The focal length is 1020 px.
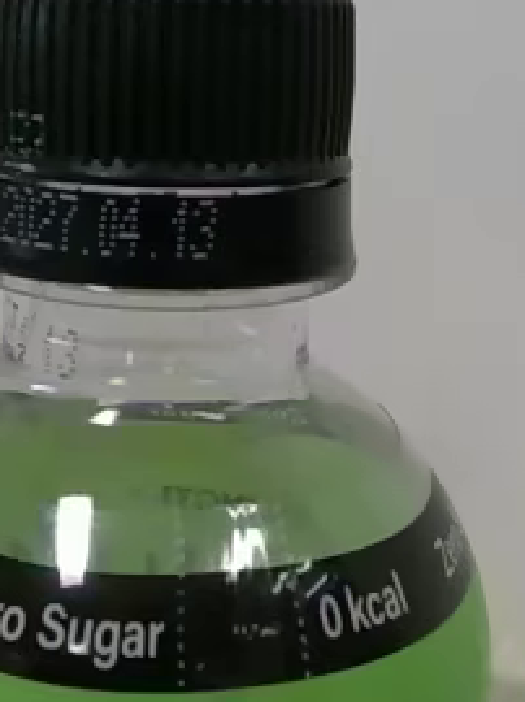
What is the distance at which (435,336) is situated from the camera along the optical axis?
0.342 metres

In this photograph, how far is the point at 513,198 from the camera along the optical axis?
0.331 metres

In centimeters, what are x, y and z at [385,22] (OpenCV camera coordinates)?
(3.8, -10.3, 32.6)

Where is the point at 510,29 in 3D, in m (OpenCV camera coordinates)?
(0.075, -0.098, 0.321)

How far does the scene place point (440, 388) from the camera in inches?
13.58

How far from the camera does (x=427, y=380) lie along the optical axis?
0.345 metres

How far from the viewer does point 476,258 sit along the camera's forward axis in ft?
1.103

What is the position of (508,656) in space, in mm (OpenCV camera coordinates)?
(85, 107, 365)

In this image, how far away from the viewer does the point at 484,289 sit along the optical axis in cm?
33.8

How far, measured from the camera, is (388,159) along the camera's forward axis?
334 mm

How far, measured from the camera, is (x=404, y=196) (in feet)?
1.100

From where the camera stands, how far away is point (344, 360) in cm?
34.7
